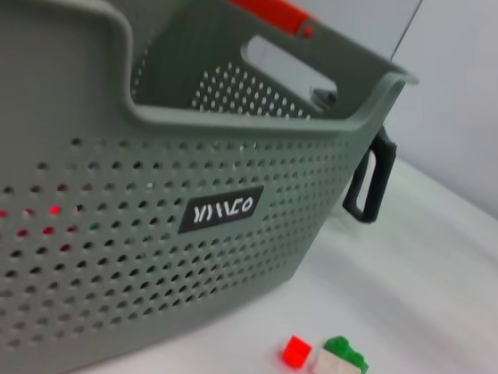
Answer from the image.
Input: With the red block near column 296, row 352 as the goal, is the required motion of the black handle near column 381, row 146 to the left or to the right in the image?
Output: left
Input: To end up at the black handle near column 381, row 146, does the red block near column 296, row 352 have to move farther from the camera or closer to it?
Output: farther
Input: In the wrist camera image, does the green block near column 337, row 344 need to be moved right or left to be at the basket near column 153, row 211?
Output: left
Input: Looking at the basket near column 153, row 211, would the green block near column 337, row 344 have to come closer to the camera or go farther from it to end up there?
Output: closer
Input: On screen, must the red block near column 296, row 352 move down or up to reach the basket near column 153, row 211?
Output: up
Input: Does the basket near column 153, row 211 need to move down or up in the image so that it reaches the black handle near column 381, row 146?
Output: up
